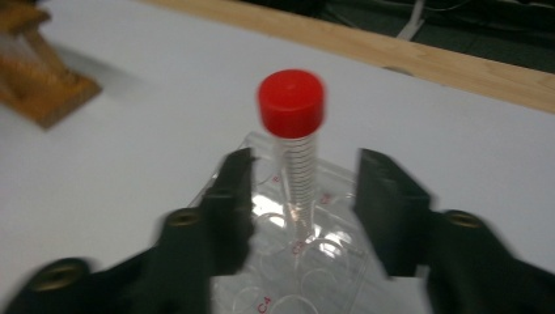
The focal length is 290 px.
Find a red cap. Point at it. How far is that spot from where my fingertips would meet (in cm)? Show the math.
Where the fingertips would meet: at (299, 178), depth: about 11.2 cm
Red cap: at (292, 88), depth: about 8.3 cm
Forward = object depth - fingertip depth = 8.3 - 11.2 = -2.9 cm
Right of the fingertips: about -0.4 cm
Down from the fingertips: about -2.8 cm
Straight-line distance = sqrt(forward^2 + right^2 + down^2) = sqrt((-2.9)^2 + (-0.4)^2 + (-2.8)^2) = 4.1 cm
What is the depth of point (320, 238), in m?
0.184
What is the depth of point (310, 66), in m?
0.303
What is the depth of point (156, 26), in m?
0.382
